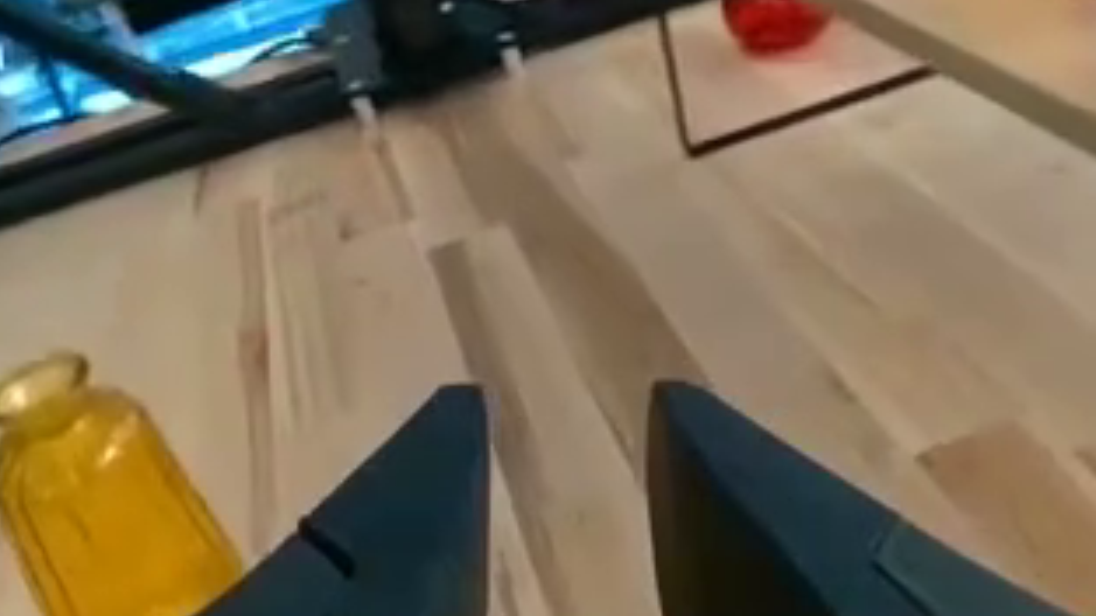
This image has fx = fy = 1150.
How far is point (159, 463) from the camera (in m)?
0.373
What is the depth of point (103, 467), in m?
0.357
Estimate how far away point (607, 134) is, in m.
0.658
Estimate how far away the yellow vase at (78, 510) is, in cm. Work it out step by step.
Actual span: about 5.6 cm
Opposite edges: (16, 551), (169, 453)
Span in the image = sqrt((169 - 16)^2 + (551 - 453)^2) = 182 px
Distance from the camera = focal length * actual span / span in the image = 1150 * 5.6 / 182 = 35.4 cm
